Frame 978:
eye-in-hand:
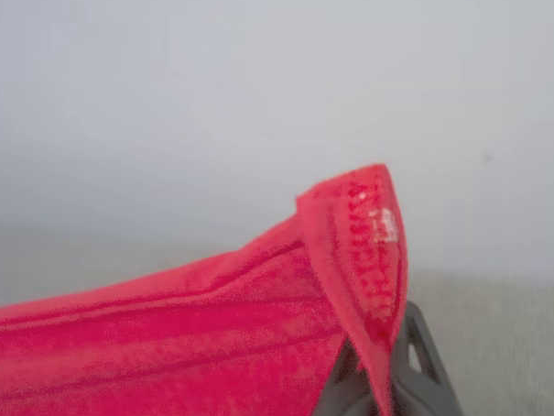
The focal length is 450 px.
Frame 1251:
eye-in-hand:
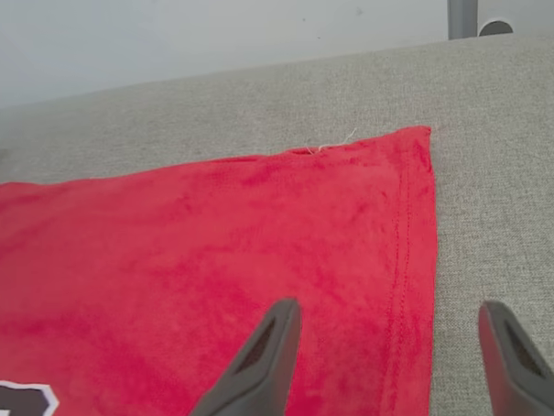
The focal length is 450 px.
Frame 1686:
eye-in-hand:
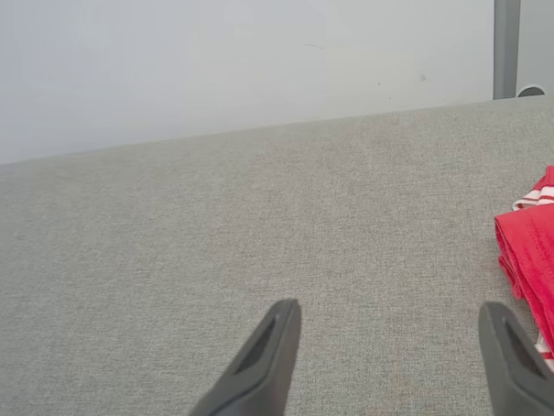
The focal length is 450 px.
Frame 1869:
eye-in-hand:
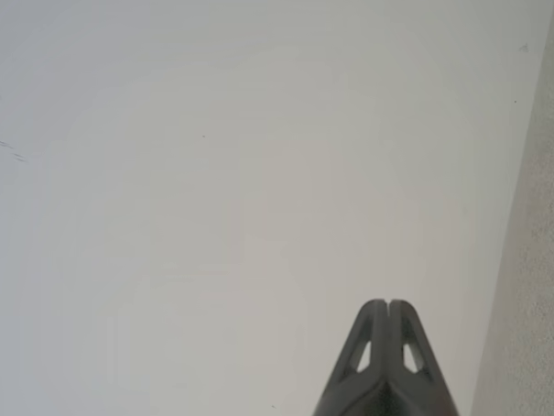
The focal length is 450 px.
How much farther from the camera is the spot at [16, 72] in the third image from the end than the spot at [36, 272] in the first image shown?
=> 28.5 cm.
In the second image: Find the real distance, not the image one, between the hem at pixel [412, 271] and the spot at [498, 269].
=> Roughly 3.8 cm.
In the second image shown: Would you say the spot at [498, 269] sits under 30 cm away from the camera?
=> Yep.
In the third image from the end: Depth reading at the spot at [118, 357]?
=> Roughly 20.1 cm.
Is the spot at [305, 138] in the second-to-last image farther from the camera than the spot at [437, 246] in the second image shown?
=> Yep.
